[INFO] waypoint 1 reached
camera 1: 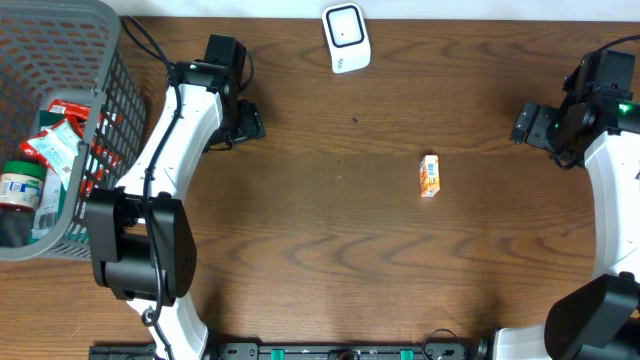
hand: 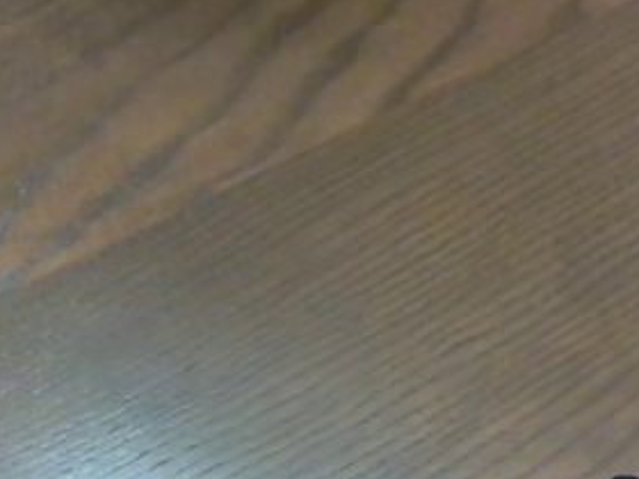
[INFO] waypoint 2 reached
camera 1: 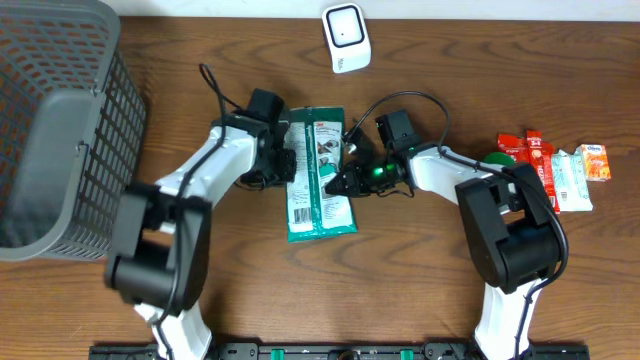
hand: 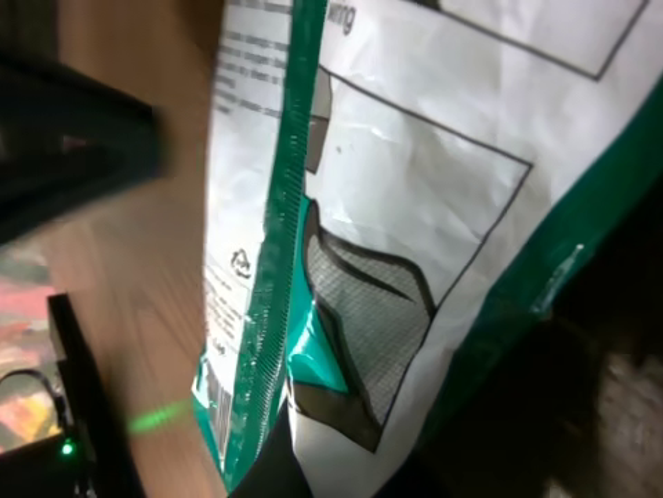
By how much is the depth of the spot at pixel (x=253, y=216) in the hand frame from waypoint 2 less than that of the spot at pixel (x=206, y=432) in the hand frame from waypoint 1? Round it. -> 14cm
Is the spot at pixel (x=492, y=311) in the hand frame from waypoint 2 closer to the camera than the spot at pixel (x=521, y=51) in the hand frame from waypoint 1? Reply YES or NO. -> YES
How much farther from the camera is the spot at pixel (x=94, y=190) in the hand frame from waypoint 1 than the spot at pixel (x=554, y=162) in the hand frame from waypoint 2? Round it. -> 20cm
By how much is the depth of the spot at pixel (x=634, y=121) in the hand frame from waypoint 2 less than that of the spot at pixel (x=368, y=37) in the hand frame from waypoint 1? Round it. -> 22cm
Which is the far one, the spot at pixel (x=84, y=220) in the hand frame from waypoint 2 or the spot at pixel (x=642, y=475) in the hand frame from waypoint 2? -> the spot at pixel (x=84, y=220) in the hand frame from waypoint 2
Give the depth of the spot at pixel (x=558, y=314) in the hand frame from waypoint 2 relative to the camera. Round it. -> 7cm
